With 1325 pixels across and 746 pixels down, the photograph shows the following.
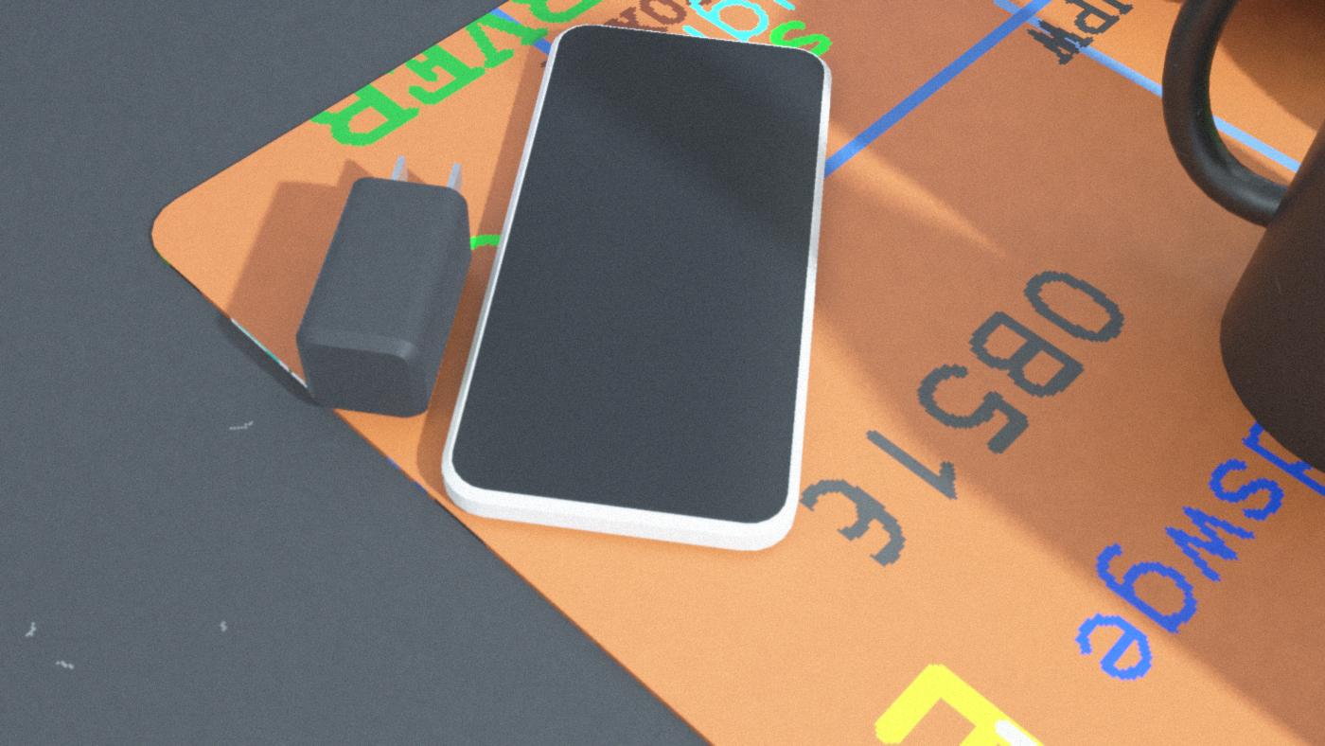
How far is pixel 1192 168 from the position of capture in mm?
325

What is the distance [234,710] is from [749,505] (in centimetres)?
10.3

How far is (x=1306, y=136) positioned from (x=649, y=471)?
202 mm

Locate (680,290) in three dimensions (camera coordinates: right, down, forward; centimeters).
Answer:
(0.4, -1.8, 32.2)

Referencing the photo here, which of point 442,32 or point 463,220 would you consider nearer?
point 463,220

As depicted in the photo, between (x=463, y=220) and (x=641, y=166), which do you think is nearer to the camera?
(x=463, y=220)

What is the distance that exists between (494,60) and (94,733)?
0.636 ft

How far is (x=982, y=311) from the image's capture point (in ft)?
1.093

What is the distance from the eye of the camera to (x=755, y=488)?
291mm

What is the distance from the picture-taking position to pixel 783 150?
351mm

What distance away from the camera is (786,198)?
1.119 ft

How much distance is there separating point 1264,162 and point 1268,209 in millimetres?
57

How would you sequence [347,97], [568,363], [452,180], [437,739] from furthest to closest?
1. [347,97]
2. [452,180]
3. [568,363]
4. [437,739]

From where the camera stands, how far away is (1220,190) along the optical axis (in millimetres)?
323

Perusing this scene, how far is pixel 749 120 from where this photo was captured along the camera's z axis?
1.171 ft

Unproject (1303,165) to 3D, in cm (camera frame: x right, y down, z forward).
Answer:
(12.9, -4.2, 29.6)

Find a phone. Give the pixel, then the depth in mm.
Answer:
(651, 294), 321 mm

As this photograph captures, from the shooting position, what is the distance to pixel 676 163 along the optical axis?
347 millimetres
